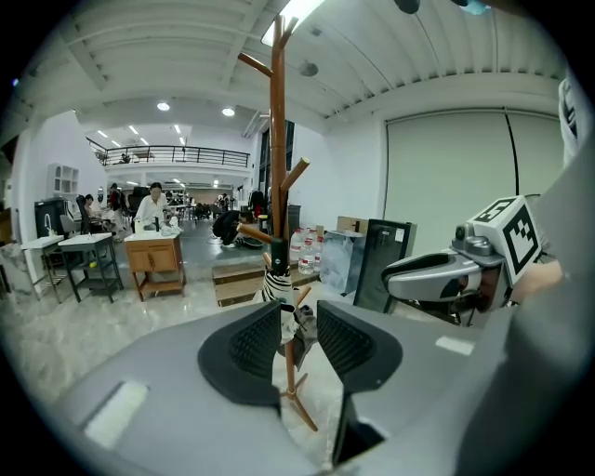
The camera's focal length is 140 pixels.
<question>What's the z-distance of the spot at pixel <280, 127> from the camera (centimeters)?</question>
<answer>24</answer>
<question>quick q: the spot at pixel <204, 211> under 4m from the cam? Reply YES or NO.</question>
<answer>NO</answer>
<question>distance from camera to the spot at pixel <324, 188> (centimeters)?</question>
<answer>264</answer>
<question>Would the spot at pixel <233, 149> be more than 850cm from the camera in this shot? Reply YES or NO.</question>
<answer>NO</answer>
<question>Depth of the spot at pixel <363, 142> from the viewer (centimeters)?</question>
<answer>183</answer>
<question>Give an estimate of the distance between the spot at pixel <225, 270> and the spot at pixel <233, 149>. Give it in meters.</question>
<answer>6.60</answer>
